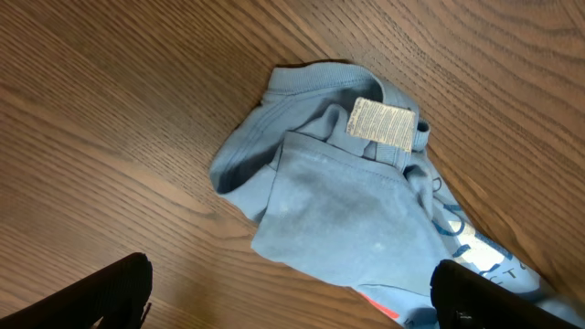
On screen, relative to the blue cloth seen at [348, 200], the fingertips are lower.
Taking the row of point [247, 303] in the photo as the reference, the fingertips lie above it.
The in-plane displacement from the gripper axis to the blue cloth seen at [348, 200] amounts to 2 in right and 2 in down.
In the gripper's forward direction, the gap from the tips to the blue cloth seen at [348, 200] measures 5 in.
